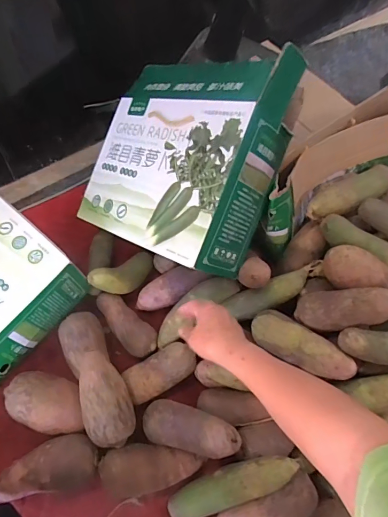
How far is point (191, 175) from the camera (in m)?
0.669
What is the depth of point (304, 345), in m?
0.606
